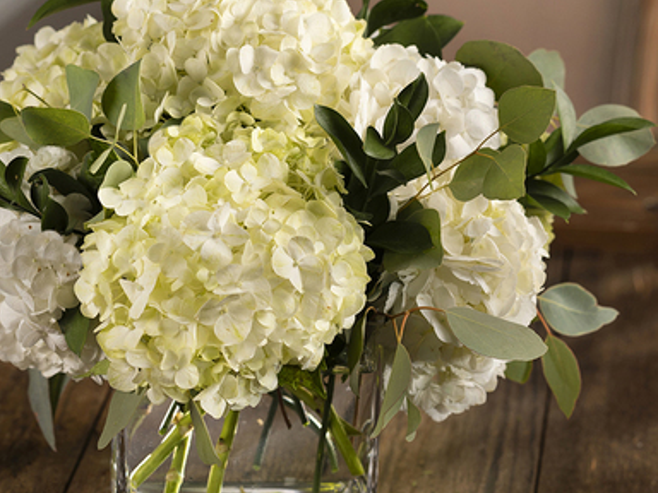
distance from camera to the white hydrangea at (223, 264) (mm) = 709
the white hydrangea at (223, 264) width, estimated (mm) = 145
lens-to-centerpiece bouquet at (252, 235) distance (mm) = 712
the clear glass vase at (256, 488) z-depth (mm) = 858
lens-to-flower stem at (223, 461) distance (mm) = 841
